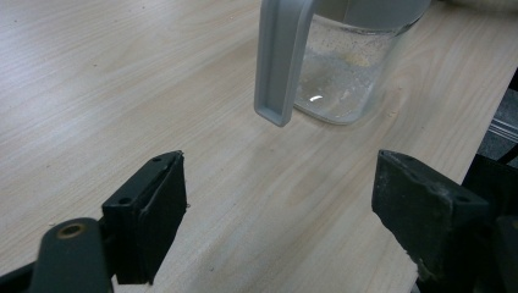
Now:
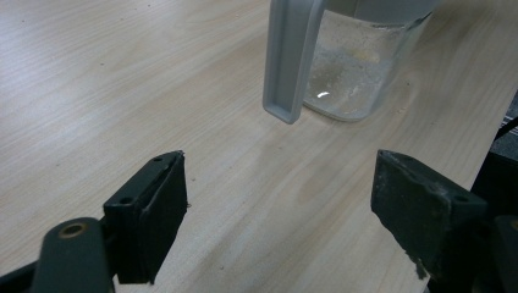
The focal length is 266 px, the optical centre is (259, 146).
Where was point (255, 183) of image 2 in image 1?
[247, 185]
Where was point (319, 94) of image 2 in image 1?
[312, 98]
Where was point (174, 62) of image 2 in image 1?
[167, 64]
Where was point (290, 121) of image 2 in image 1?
[281, 124]
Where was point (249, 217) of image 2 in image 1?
[240, 219]
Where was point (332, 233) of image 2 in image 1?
[322, 235]
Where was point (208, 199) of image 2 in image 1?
[199, 201]
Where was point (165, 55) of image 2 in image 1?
[159, 57]
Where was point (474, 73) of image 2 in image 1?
[463, 78]
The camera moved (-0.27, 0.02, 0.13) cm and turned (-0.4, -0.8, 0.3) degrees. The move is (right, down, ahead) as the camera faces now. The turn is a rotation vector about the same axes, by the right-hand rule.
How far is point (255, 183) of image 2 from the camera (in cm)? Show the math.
Same point in image 1: (247, 185)
Lens distortion: small
Corrected for the turn = (247, 185) rotated by (0.4, 0.8, -0.3) degrees = (251, 183)
Disparity in x = 251 - 255 = -4 px, too small to triangulate
Depth by eye: about 14.9 cm
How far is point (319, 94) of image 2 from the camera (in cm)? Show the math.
Same point in image 1: (312, 98)
Lens distortion: small
Corrected for the turn = (312, 98) rotated by (0.4, 0.8, -0.3) degrees = (316, 96)
Disparity in x = 316 - 319 = -3 px, too small to triangulate
Depth by eye: about 17.0 cm
